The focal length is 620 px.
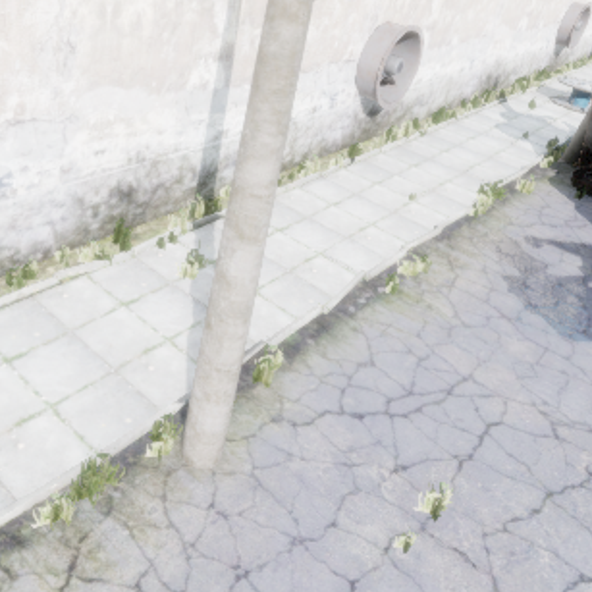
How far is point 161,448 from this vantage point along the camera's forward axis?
734 cm

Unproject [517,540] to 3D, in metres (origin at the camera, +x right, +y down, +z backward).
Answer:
(2.44, 2.67, -7.90)

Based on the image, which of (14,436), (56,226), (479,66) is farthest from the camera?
(479,66)

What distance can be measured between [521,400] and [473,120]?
1405cm

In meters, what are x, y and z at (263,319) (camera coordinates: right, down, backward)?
(-0.57, 0.31, -10.03)

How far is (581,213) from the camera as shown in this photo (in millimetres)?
16408

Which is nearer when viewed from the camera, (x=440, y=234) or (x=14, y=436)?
(x=14, y=436)

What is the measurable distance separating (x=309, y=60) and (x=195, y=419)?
911cm

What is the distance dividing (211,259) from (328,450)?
14.0 feet

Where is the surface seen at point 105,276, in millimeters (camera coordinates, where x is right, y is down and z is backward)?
(-3171, -346, -9964)

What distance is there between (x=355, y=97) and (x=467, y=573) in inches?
462

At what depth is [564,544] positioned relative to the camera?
8.03m

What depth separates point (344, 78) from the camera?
1488cm

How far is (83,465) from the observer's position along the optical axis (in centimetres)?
676

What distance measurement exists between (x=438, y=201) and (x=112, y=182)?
27.0 feet

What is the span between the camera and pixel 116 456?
291 inches

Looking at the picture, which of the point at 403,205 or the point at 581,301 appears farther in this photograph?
the point at 403,205

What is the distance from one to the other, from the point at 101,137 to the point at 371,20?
324 inches

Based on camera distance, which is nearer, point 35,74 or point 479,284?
point 35,74

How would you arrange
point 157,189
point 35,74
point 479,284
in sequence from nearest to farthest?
point 35,74 → point 157,189 → point 479,284

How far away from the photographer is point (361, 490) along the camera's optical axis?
7890 millimetres

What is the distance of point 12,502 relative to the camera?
21.7ft

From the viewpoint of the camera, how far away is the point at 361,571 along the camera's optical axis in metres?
7.08
